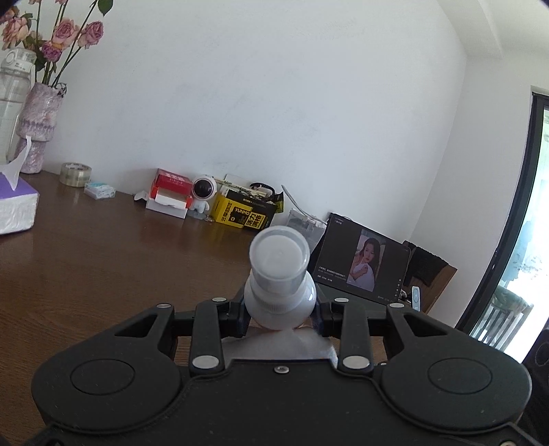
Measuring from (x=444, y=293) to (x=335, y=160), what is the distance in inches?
39.90

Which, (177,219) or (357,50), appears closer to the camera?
(177,219)

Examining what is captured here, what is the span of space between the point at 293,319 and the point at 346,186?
104.2 cm

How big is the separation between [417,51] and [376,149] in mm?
648

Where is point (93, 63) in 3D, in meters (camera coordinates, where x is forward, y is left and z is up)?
(0.464, 0.539, 0.465)

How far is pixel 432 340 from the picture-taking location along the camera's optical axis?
63 millimetres

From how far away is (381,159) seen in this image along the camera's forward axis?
44.49 inches

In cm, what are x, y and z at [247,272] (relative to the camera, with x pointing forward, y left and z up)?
(54.2, 7.4, -9.9)

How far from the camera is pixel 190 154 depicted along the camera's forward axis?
0.736 m

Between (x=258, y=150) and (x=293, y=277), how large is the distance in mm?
810

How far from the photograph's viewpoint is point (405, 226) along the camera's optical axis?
1.426 metres

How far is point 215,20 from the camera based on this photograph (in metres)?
0.585

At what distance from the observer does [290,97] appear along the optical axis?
0.818m

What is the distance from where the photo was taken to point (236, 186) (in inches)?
32.26

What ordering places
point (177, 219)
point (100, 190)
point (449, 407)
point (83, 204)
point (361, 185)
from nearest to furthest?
point (449, 407) < point (83, 204) < point (100, 190) < point (177, 219) < point (361, 185)

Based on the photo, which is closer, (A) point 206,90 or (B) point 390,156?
(A) point 206,90

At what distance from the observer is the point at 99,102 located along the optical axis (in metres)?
0.528

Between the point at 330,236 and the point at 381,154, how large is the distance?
2.198 ft

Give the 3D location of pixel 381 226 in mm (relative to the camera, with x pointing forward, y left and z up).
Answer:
(1303, -531, -1)

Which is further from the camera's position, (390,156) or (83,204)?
(390,156)

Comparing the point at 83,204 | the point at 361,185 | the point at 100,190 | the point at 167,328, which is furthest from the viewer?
the point at 361,185

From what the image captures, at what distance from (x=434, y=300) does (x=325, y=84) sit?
1.182m

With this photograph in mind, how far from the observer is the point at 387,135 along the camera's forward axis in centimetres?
109.0
